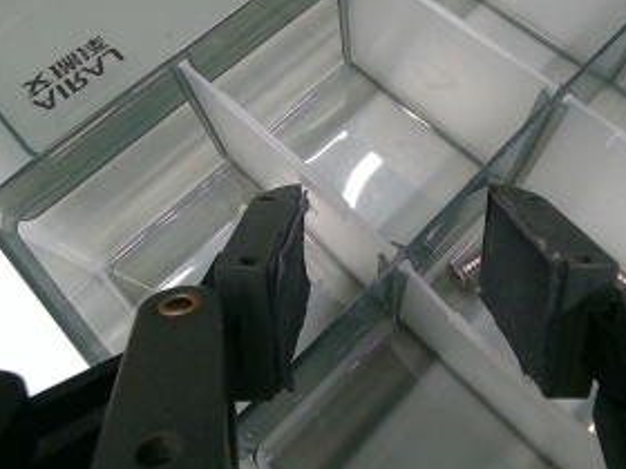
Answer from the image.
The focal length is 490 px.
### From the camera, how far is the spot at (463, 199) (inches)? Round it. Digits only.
3

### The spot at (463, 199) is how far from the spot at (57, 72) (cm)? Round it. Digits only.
14

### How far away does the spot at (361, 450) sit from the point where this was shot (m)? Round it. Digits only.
0.11

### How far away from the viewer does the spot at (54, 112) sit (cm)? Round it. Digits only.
16

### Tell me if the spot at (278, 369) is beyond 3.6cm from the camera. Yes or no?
Yes

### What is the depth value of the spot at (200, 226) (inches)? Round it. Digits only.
5

